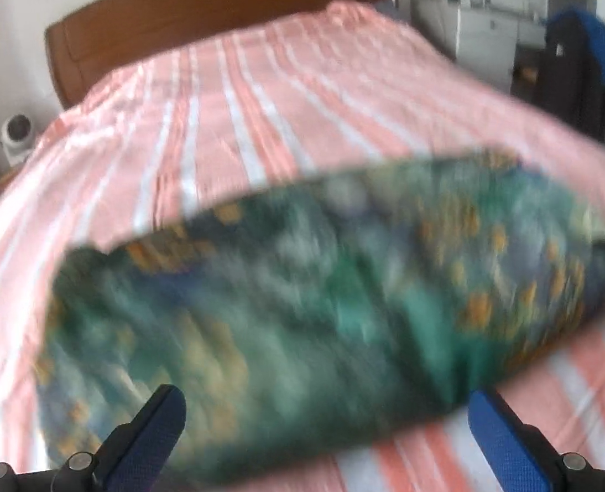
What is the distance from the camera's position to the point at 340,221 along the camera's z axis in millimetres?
290

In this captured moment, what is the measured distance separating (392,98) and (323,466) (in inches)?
29.66

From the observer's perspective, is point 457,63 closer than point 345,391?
No

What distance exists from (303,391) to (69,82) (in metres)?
1.780

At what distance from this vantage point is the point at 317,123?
0.646 meters

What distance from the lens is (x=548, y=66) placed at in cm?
116.8

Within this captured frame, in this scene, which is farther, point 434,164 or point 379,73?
point 379,73

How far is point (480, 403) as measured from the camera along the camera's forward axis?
0.089 meters

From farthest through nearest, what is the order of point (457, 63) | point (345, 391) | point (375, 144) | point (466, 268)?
1. point (457, 63)
2. point (375, 144)
3. point (466, 268)
4. point (345, 391)

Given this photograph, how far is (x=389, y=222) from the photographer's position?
28.1 centimetres

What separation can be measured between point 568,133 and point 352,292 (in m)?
0.681

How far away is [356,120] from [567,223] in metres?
0.467

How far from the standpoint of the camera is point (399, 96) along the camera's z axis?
74.2 cm

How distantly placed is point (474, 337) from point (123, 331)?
0.836 feet

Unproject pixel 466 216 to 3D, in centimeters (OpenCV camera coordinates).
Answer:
(14.3, -3.0, 27.7)

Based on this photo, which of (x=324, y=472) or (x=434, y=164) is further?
(x=434, y=164)

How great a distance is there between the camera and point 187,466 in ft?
0.580

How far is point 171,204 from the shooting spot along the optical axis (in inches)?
19.02

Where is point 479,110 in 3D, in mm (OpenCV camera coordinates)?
(380, -313, 643)

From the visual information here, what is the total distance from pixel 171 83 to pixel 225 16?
507 mm

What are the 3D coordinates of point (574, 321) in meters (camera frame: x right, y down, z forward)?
(0.218, 0.052, 0.206)

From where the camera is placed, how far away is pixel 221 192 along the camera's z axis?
487mm

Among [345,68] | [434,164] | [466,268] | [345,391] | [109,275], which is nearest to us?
[345,391]
